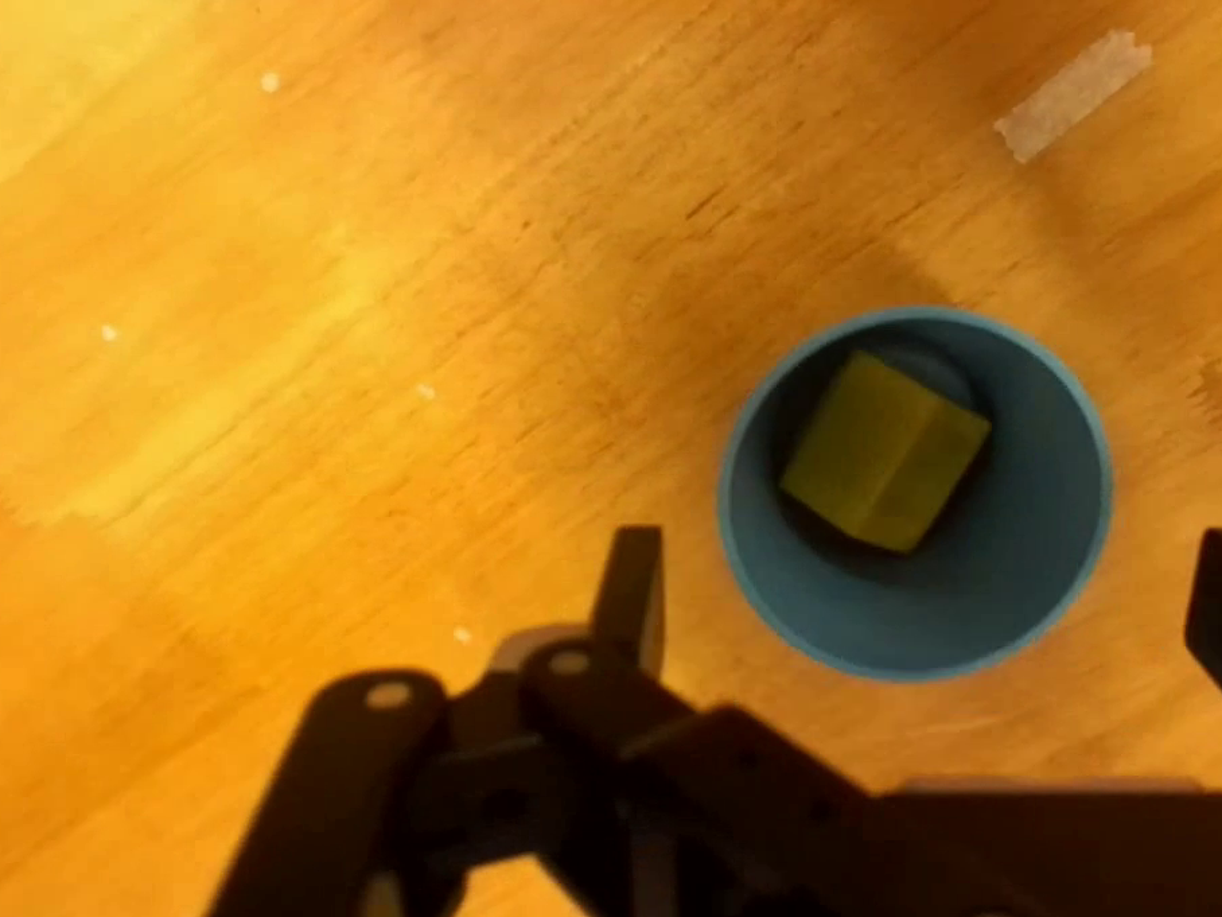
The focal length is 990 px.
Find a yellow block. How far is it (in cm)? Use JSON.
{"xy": [884, 451], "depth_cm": 24.1}
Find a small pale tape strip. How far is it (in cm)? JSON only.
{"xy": [1074, 93], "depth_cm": 25.4}
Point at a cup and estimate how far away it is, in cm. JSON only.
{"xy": [1031, 527], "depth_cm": 22.2}
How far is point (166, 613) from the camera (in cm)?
29.4
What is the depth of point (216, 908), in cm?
7.8
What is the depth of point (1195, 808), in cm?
9.3
